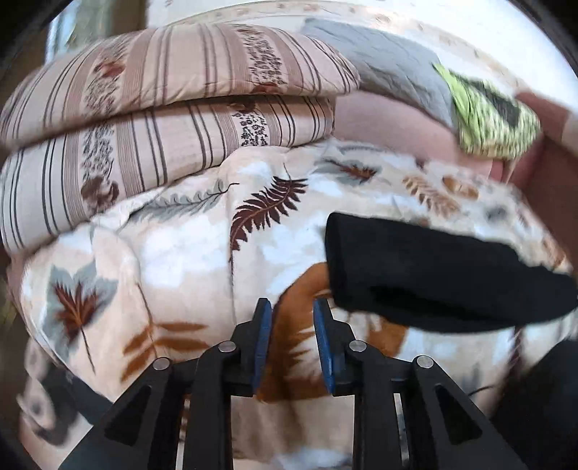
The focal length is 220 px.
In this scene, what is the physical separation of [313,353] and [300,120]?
42.5cm

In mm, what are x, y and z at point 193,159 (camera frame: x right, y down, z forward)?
(-145, -132, 295)

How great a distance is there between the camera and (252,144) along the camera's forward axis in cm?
35.6

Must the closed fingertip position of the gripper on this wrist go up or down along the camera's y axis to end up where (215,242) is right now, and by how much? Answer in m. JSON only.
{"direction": "up", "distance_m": 0.040}

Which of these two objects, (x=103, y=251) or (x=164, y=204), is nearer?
(x=103, y=251)

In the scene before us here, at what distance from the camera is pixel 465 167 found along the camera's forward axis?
1.818 feet

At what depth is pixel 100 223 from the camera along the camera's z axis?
217 mm

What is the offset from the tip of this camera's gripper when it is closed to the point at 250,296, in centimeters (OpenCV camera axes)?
(-3.0, 0.1, 3.3)

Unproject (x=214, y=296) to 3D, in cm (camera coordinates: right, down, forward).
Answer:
(-6.0, 3.7, 16.8)

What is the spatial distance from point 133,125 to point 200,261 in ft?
0.78

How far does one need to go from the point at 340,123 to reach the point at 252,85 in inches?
15.86

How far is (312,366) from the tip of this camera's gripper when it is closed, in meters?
0.04

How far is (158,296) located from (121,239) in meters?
0.10

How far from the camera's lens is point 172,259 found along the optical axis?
0.19m

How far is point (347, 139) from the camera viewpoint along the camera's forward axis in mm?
621

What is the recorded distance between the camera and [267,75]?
288 mm

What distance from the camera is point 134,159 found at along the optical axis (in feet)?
0.79

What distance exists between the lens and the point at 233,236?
19.9 centimetres

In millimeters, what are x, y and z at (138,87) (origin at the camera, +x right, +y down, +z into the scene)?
(-212, -223, 197)

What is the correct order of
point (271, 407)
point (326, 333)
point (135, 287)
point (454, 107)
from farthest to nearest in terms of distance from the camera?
point (454, 107) → point (135, 287) → point (271, 407) → point (326, 333)

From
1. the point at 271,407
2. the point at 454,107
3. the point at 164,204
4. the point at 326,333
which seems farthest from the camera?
the point at 454,107

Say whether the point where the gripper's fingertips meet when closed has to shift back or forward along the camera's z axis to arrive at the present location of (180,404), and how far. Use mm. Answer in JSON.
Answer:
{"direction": "back", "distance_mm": 72}

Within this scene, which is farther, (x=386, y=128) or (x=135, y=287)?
(x=386, y=128)

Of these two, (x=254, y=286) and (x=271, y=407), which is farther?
(x=254, y=286)

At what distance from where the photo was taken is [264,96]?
352 millimetres

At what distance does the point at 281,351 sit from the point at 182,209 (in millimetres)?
199

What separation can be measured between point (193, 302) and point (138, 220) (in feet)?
0.49
